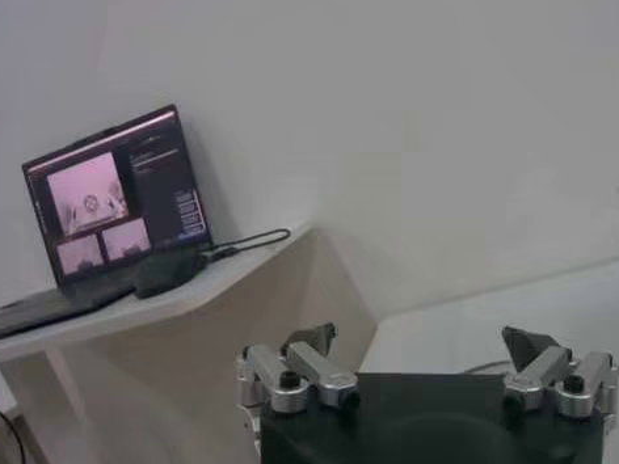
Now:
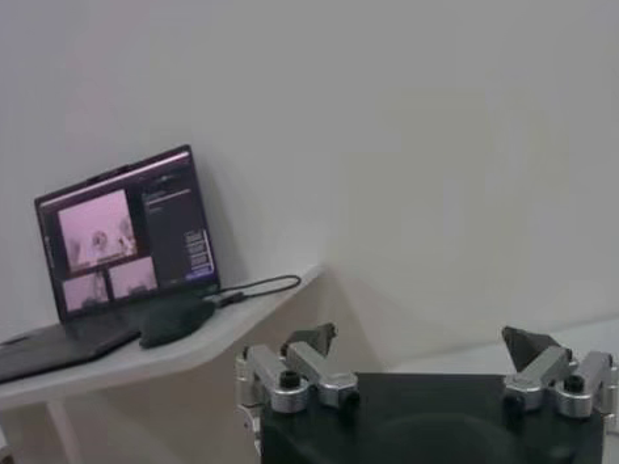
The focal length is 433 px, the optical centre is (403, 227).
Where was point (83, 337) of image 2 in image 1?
[80, 295]
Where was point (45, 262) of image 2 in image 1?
[38, 228]
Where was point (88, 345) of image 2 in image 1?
[85, 299]
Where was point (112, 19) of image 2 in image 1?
out of view
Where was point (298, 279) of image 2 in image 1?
[288, 233]
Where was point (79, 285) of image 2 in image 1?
[73, 248]
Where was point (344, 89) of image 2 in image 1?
[328, 43]
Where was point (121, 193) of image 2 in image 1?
[108, 155]
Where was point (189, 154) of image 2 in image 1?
[175, 113]
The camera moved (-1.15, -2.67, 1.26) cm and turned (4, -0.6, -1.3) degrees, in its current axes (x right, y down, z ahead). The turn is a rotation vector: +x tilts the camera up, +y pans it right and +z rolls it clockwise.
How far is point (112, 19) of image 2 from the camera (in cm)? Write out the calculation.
In image 1: out of view, so can't triangulate
Depth ≈ 77.5 cm
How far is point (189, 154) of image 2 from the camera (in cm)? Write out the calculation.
In image 1: (175, 113)
Lens distortion: small
Without the rotation = (175, 113) rotated by (-4, 0.6, 1.3) degrees = (187, 140)
Disparity in y = 140 - 154 = -14 px
Pixels from centre = 140 - 227 = -87 px
Depth = (focal length × move down - pixels from centre × move ahead) / disparity = (433 × (-2.67) - (-87) × 1.26) / (-14) = (-1156.11 - (-109.62)) / (-14) = -1046.49 / (-14) = 74.7 cm
